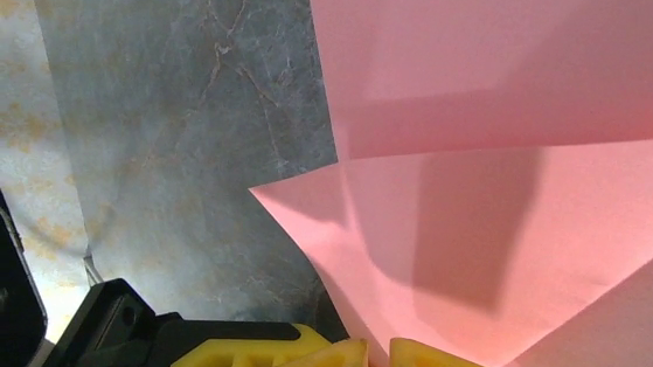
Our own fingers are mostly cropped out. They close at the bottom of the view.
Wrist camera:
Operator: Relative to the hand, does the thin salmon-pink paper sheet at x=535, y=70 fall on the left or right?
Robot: right
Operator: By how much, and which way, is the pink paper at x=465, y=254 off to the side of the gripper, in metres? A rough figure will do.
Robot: 0.02 metres to the right
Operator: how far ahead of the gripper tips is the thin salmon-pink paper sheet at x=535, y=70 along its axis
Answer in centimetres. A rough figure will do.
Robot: about 1 centimetre
